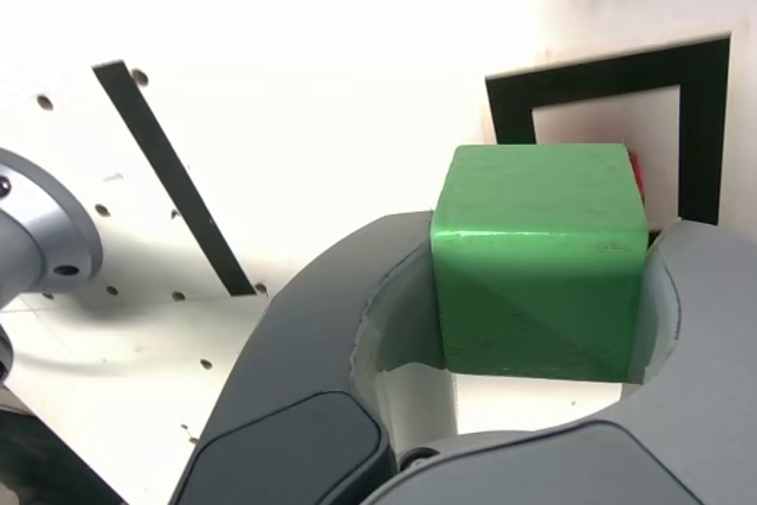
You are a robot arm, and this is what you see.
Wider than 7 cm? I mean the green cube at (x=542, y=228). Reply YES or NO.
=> NO
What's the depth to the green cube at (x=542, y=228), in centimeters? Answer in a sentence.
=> The green cube at (x=542, y=228) has a depth from the camera of 9.8 cm.
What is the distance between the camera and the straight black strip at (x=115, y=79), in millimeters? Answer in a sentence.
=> Seen from the camera, the straight black strip at (x=115, y=79) lies at a depth of 268 mm.
